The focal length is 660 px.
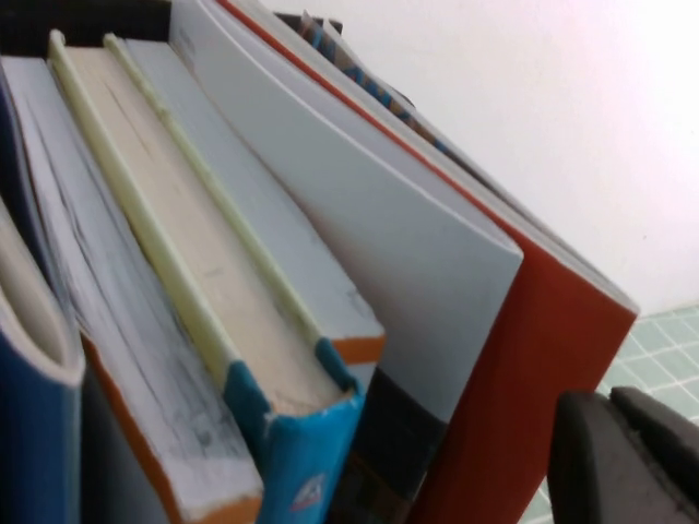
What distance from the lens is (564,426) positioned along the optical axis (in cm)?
10.9

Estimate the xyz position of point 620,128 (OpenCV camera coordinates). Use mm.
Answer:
(238, -123, 590)

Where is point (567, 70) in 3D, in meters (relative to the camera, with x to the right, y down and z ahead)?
(0.167, -0.152, 0.517)

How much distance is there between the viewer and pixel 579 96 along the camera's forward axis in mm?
541

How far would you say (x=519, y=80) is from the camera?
499 millimetres

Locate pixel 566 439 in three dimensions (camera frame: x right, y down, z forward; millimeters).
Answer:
(34, 28, 107)

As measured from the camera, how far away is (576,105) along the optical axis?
0.544 meters

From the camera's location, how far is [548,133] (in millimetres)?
547

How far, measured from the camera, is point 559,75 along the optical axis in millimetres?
516

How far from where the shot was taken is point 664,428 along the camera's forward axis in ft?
0.317

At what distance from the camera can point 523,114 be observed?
20.50 inches

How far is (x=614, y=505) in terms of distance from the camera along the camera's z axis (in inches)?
3.03

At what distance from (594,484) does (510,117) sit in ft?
1.522
